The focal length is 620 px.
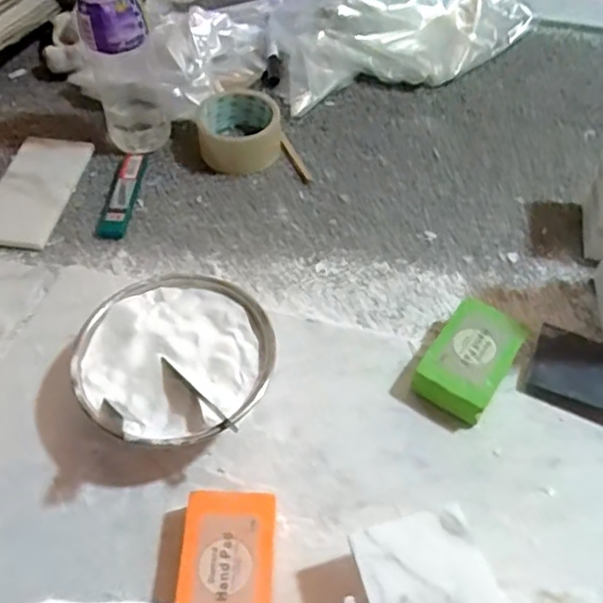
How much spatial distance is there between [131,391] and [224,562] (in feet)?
0.46

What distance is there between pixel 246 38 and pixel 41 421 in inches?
21.57

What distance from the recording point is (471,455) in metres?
0.47

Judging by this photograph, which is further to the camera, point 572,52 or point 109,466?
point 572,52

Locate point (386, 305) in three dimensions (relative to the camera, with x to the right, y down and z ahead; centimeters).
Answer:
(7.7, 0.4, 56.3)

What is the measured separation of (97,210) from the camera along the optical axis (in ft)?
2.08

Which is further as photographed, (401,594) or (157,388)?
(157,388)

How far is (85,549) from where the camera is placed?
42.6cm

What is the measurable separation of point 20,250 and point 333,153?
0.34 metres

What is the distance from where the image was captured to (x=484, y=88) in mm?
762

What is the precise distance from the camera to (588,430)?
1.590 feet

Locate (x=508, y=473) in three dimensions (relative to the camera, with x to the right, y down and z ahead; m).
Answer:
(0.154, 0.128, 0.464)

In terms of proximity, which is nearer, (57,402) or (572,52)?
(57,402)

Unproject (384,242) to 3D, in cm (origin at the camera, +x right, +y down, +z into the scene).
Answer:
(8.1, -5.7, 61.0)

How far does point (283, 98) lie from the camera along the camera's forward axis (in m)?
0.73

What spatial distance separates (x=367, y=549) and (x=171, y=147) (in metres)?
0.48

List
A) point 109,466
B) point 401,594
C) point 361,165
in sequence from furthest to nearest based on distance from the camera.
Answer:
point 361,165 → point 109,466 → point 401,594

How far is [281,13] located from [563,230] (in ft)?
1.49

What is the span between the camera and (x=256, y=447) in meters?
0.47

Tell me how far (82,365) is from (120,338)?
3.4 centimetres

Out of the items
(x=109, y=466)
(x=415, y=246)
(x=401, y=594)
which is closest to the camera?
(x=401, y=594)

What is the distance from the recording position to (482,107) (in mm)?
744

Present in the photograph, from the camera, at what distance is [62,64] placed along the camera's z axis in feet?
2.43
